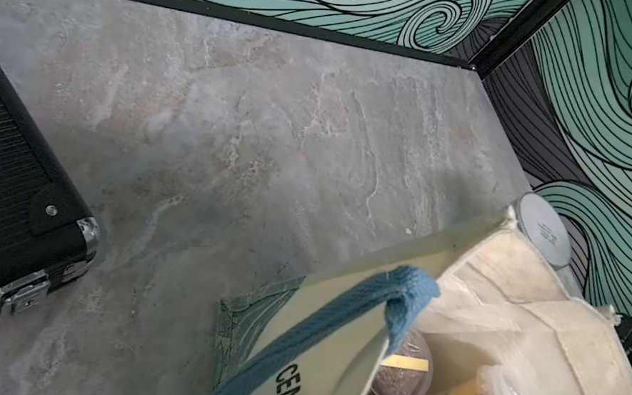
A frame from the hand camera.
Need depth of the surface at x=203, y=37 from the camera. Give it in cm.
About 52.2 cm

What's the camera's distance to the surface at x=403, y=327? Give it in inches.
About 6.0 in

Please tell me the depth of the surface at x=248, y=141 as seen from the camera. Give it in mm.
About 488 mm

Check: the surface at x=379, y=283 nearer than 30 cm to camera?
Yes

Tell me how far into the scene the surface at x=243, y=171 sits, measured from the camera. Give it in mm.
About 466 mm

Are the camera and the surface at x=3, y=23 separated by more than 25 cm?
Yes

